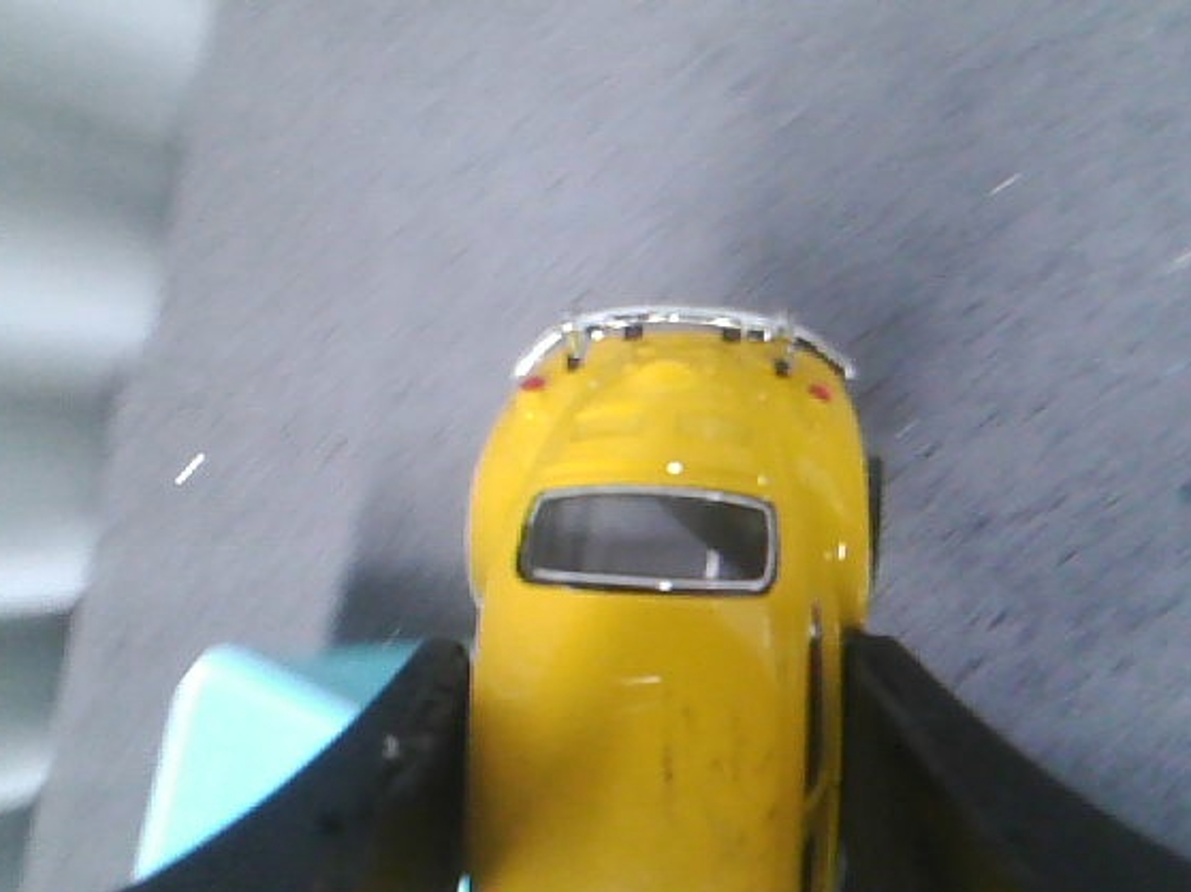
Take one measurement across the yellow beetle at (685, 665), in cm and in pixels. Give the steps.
True size ≈ 3.5 cm
Edges: (475, 664), (840, 667)
Size in the image = sqrt((840 - 475)^2 + (667 - 664)^2) = 365 px
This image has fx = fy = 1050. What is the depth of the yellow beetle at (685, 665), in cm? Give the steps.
Depth = focal length * true size / size in the image = 1050 * 3.5 / 365 = 10.1 cm
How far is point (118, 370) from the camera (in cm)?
43.2
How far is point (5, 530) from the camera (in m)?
0.421
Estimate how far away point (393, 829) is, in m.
0.076
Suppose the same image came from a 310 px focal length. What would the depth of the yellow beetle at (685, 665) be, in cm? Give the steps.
Depth = focal length * true size / size in the image = 310 * 3.5 / 365 = 3.0 cm
